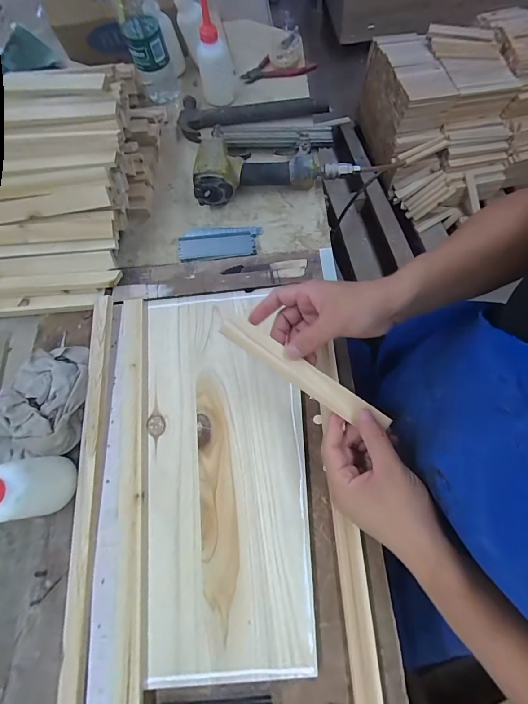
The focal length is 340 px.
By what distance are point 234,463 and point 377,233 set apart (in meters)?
1.06

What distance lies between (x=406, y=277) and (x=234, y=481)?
30.6 centimetres

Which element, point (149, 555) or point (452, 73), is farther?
point (452, 73)

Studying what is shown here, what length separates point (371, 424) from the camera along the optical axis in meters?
0.34

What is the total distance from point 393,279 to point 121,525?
0.41 metres

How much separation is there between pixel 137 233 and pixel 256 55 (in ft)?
1.62

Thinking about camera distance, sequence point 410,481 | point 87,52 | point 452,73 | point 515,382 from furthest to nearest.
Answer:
point 452,73
point 87,52
point 410,481
point 515,382

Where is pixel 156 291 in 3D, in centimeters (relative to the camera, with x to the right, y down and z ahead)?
(-15.8, -9.3, 49.8)

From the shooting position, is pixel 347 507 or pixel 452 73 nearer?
pixel 347 507

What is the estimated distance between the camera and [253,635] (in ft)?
1.27

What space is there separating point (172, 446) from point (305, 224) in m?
0.38

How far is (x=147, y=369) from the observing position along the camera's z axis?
1.558 ft

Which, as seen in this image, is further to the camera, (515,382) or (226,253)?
(226,253)

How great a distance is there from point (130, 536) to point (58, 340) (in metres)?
0.28

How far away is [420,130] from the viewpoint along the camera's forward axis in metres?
1.04

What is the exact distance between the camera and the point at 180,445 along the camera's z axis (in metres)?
0.45

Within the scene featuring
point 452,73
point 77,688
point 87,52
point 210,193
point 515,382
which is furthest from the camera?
point 452,73

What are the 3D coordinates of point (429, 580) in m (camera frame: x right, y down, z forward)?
(0.137, 0.186, 0.302)

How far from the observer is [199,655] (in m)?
0.39

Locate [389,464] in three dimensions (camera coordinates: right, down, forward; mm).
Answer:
(116, 100, 324)

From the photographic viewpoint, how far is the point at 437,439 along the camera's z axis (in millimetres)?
330

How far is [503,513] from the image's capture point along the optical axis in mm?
250

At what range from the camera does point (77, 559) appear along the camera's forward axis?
0.42m
